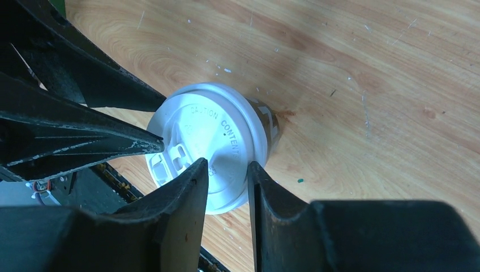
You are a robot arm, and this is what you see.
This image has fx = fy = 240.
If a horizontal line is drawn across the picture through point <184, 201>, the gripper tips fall above it.
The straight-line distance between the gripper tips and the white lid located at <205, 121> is 2.9 centimetres.
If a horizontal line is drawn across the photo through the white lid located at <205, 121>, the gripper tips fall below it.
